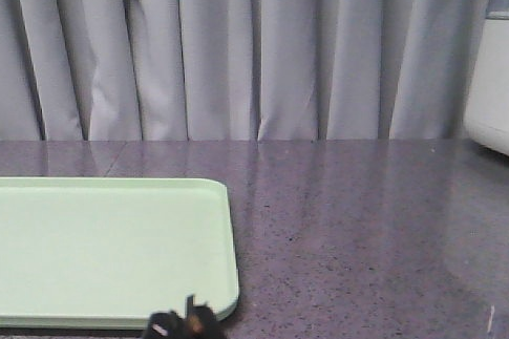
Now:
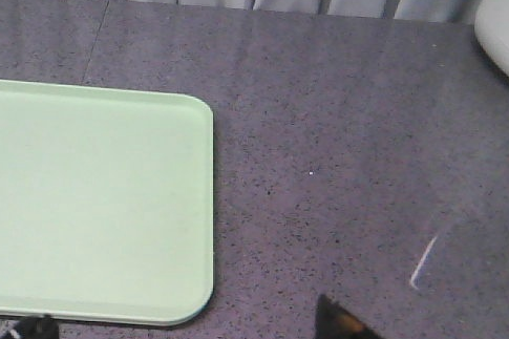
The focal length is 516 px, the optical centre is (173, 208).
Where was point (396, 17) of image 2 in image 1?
[391, 137]
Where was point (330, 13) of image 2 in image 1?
[328, 138]
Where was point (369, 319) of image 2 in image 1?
[425, 323]
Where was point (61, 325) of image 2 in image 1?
[70, 337]
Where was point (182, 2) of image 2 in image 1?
[192, 138]
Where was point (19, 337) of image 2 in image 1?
on the gripper
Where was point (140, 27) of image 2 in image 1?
[155, 152]
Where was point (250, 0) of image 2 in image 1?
[254, 132]
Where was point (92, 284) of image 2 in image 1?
[107, 304]
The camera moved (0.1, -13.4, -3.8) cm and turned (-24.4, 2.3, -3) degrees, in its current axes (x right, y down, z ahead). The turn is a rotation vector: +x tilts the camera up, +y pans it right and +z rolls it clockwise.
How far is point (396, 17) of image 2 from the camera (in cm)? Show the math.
Same point in image 1: (391, 137)
Lens distortion: small
Without the rotation = (391, 137) rotated by (24.4, -2.3, 3) degrees = (410, -100)
Shift in y = -100 - 17 = -117 px
Pixels from centre = -100 - 208 = -308 px
Depth = (focal length · move down - pixels from centre · move ahead) / shift = (516 · (-13.4) - (-308) · (-3.8)) / (-117) = (-6914.4 - 1170.4) / (-117) = -8084.8 / (-117) = 69.1 cm
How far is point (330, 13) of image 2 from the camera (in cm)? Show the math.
Same point in image 1: (328, 138)
Lens distortion: small
Without the rotation = (328, 138) rotated by (24.4, -2.3, 3) degrees = (339, -103)
Shift in y = -103 - 13 = -116 px
Pixels from centre = -103 - 208 = -311 px
Depth = (focal length · move down - pixels from centre · move ahead) / shift = (516 · (-13.4) - (-311) · (-3.8)) / (-116) = (-6914.4 - 1181.8) / (-116) = -8096.2 / (-116) = 69.8 cm
